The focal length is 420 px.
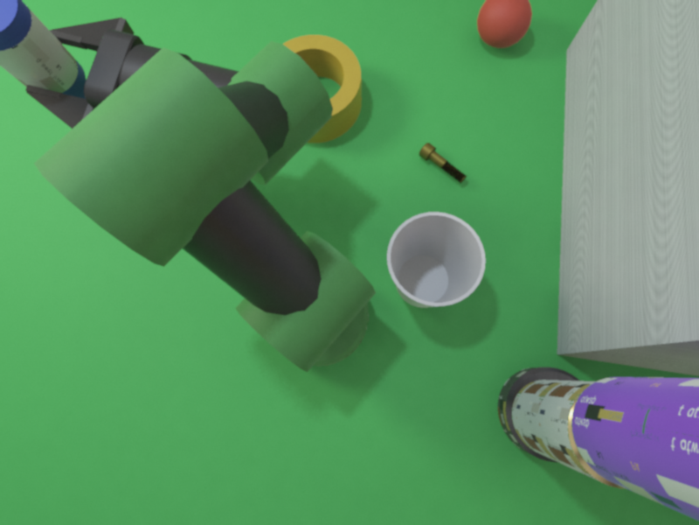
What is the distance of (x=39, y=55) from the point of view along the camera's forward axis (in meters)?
0.333

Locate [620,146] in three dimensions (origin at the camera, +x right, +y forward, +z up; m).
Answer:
(0.239, 0.372, 0.102)

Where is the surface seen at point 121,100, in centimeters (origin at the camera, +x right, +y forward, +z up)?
(-11.2, 20.6, 7.9)

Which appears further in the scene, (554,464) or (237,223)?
(554,464)

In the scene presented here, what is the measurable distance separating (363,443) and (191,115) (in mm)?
349

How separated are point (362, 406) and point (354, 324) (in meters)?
0.088

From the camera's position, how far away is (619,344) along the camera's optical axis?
0.332 m

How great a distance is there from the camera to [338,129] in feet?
1.643

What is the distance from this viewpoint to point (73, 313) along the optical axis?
1.556 feet

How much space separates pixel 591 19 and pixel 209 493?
25.57 inches

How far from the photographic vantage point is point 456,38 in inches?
21.48

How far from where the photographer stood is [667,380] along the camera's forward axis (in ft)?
0.725

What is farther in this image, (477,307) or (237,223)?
(477,307)

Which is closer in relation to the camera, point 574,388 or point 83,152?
point 83,152

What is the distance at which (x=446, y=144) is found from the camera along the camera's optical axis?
1.667 feet

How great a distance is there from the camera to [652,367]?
42.5cm

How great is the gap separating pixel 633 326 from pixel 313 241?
252 millimetres
